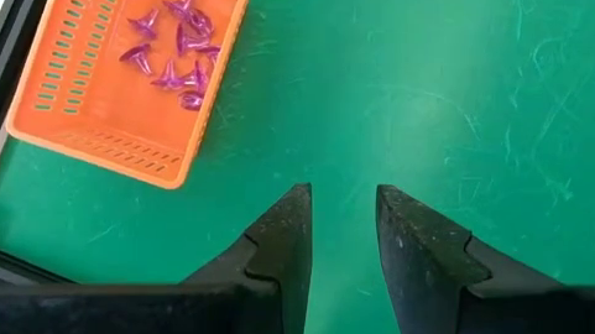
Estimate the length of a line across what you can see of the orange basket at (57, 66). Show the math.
Physical size ≈ 11.7 cm
Edge pixels: (44, 12), (224, 74)
Size in the image = √((224 − 44)² + (74 − 12)²) = 190 px
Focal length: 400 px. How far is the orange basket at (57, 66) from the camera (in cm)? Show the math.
Depth = focal length × physical size / size in the image = 400 × 11.7 / 190 = 24.6 cm
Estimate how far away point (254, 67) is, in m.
0.297
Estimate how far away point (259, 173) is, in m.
0.295
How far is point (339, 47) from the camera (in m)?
0.297
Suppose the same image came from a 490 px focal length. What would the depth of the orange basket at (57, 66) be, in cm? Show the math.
Depth = focal length × physical size / size in the image = 490 × 11.7 / 190 = 30.2 cm
